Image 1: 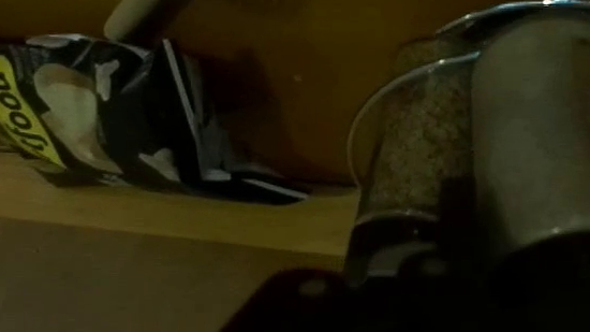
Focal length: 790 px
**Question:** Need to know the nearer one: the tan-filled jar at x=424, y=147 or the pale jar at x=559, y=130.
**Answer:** The pale jar, by the look of it.

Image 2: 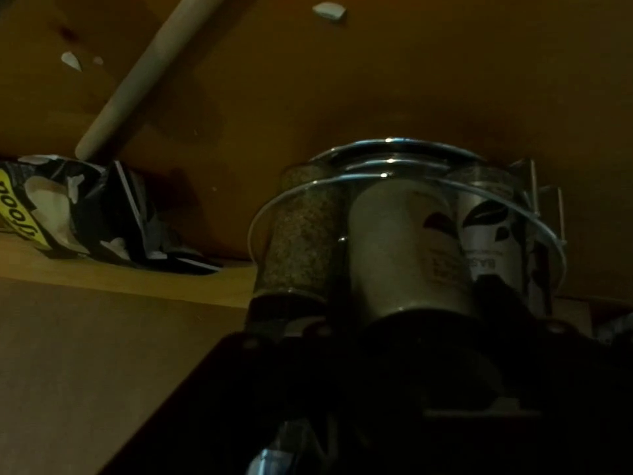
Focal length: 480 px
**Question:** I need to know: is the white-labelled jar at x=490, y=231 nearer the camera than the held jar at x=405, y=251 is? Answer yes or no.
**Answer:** no

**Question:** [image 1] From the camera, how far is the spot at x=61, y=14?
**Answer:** That's 37.6 cm.

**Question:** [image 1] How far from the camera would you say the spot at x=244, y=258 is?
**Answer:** It's about 44.5 cm away.

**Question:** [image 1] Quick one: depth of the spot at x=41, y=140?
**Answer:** Around 39.6 cm.

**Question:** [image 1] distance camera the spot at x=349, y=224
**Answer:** Close to 43.0 cm.

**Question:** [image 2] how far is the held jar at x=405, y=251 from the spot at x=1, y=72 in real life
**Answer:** ~24.3 cm

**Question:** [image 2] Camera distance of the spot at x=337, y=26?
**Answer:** Approximately 20.1 cm.

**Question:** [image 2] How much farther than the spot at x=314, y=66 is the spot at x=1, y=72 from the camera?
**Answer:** Something like 4.5 cm.

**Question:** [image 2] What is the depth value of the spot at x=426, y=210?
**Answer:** Roughly 18.0 cm from the viewpoint.

